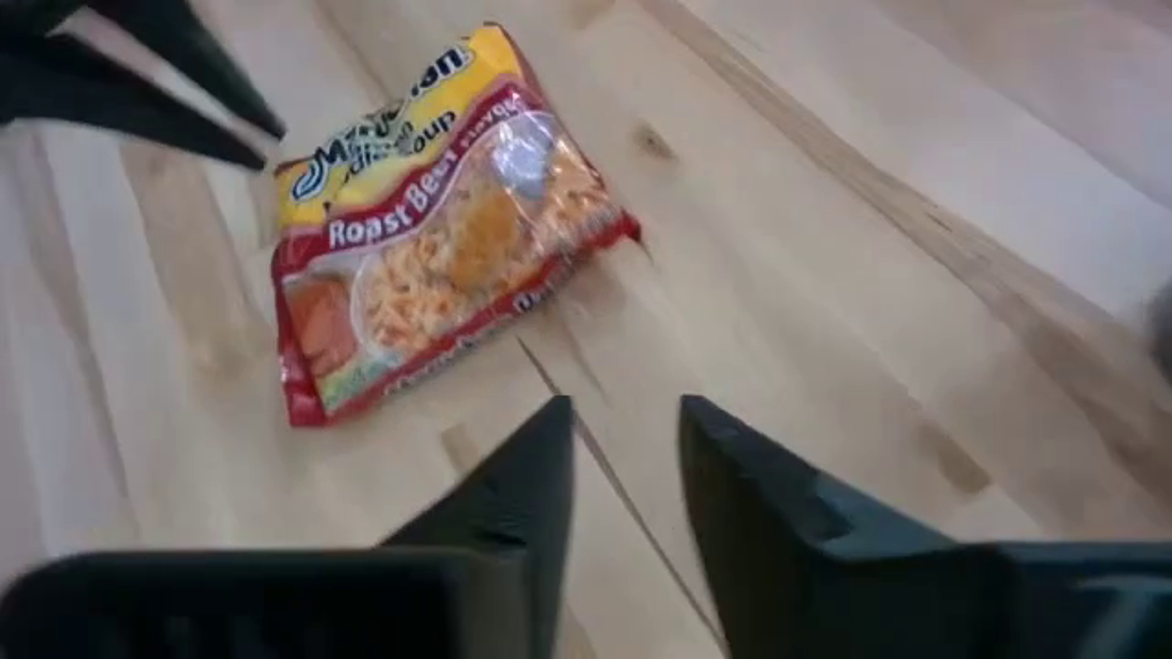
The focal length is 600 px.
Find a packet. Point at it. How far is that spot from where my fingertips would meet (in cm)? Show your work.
Where the fingertips would meet: pixel (638, 431), depth ≈ 10.9 cm
Packet: pixel (449, 209), depth ≈ 21.0 cm
Ahead = object depth − fingertip depth = 21.0 − 10.9 = 10.1 cm
Right of the fingertips ≈ -5.6 cm
Down from the fingertips ≈ -6.0 cm
Distance = √(ahead² + right² + down²) = √(10.1² + (-5.6)² + (-6.0)²) = 13.0 cm
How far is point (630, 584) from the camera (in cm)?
18.1
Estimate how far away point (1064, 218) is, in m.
0.17
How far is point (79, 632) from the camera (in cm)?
3.5
